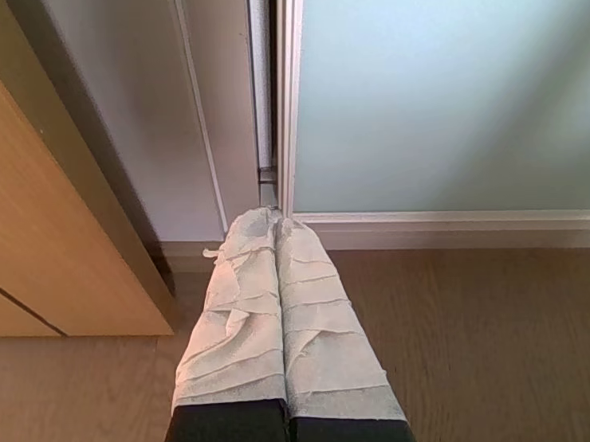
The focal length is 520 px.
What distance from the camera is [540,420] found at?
2.284 feet

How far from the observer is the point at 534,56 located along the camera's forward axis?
526mm

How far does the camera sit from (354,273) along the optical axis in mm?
838

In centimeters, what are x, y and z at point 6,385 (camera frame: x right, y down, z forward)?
(-42.9, 24.6, 71.1)

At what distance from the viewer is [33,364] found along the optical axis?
2.393ft

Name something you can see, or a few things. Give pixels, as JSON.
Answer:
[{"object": "grey jamb", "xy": [123, 99]}]

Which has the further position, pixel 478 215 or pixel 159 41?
pixel 478 215

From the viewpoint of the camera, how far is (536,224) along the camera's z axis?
0.817 m

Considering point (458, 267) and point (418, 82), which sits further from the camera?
point (458, 267)

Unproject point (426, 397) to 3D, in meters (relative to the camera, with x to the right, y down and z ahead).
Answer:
(0.175, 0.238, 0.722)

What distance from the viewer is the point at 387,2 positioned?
450 mm

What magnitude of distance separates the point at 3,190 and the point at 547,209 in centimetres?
71.3

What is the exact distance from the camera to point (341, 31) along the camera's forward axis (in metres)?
0.473

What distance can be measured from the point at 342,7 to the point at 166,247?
1.444 feet

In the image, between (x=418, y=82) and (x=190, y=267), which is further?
(x=190, y=267)

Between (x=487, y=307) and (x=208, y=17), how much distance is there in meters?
0.623

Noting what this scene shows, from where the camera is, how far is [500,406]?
2.327 feet

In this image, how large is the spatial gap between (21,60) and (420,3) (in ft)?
1.056
